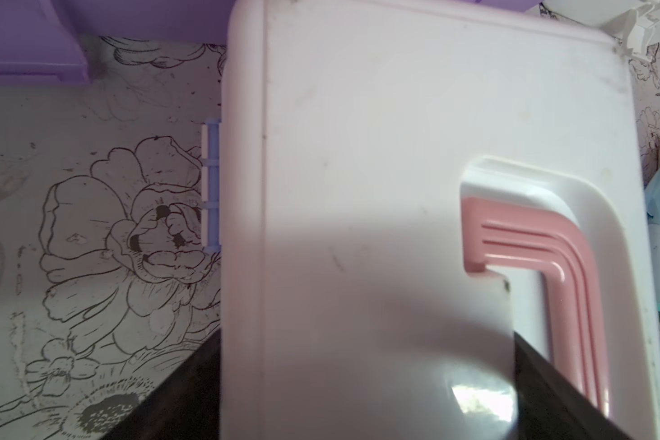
Q1. In the wrist cam view, is the white plastic toolbox @ [404, 104] up or down from where the gripper points, and by how much?
A1. 6.7 centimetres up

Q2. Estimate the distance between the camera and the white plastic toolbox @ [404, 104].
A2. 8.2 centimetres

Q3. From the jaws, how far left or right is the white plastic toolbox @ [404, 104]?
A3. 0.9 centimetres right

